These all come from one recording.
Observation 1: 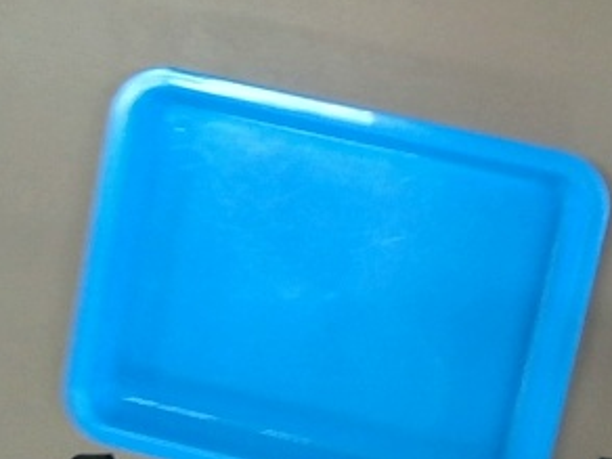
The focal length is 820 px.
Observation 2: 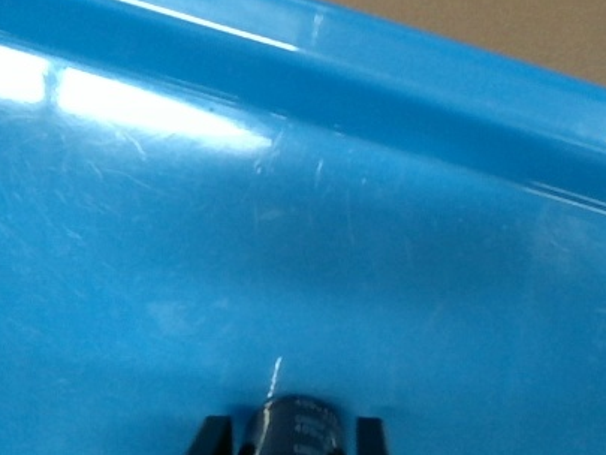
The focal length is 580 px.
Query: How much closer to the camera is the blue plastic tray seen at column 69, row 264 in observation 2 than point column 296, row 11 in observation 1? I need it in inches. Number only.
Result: 15.5
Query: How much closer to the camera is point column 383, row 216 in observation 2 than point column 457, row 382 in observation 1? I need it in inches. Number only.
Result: 16.0
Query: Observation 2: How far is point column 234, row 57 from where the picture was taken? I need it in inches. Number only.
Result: 5.4
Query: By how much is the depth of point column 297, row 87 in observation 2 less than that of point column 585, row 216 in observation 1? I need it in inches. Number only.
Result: 14.5
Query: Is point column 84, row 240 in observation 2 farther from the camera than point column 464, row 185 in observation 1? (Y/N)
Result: N
